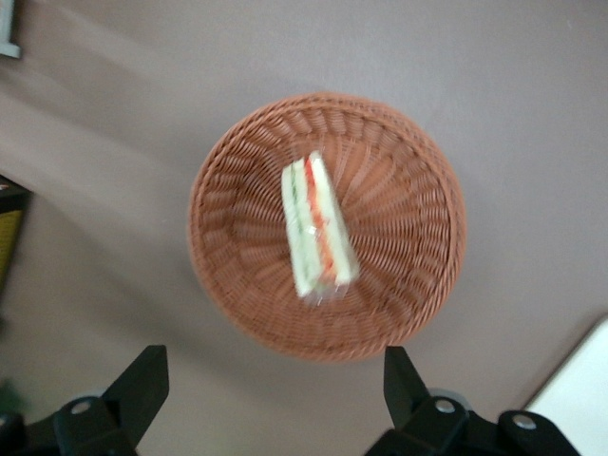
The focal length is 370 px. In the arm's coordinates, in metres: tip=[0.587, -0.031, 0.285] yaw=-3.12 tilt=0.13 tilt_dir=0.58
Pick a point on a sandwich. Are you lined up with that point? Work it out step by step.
Sandwich: pixel (315, 229)
Where the gripper would land: (314, 243)
Error right in the picture ≈ 0.000 m
Error up in the picture ≈ 0.010 m
Picture right, in the arm's axes = (cos(yaw), sin(yaw)) = (cos(-3.12), sin(-3.12)) = (-1.000, -0.022)
Picture up, in the arm's axes = (-sin(yaw), cos(yaw)) = (0.022, -1.000)
Move = error right * picture right + error up * picture up = 0.000 * (-1.000, -0.022) + 0.010 * (0.022, -1.000) = (0.000, -0.010) m
New position = tip + move = (0.587, -0.031) + (0.000, -0.010) = (0.587, -0.041) m
Length of the move = sqrt(0.000^2 + (-0.010)^2) = 0.010 m
Lined up (within 0.02 m)? 0.010 < 0.02, so yes
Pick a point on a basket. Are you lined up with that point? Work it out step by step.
Basket: pixel (418, 286)
Where the gripper would land: (314, 243)
Error right in the picture ≈ 0.111 m
Error up in the picture ≈ -0.068 m
Picture right, in the arm's axes = (cos(yaw), sin(yaw)) = (cos(-3.12), sin(-3.12)) = (-1.000, -0.022)
Picture up, in the arm's axes = (-sin(yaw), cos(yaw)) = (0.022, -1.000)
Move = error right * picture right + error up * picture up = 0.111 * (-1.000, -0.022) + (-0.068) * (0.022, -1.000) = (-0.112, 0.066) m
New position = tip + move = (0.587, -0.031) + (-0.112, 0.066) = (0.475, 0.035) m
Length of the move = sqrt((-0.112)^2 + 0.066^2) = 0.130 m
Lined up (within 0.02 m)? 0.130 >= 0.02, so no
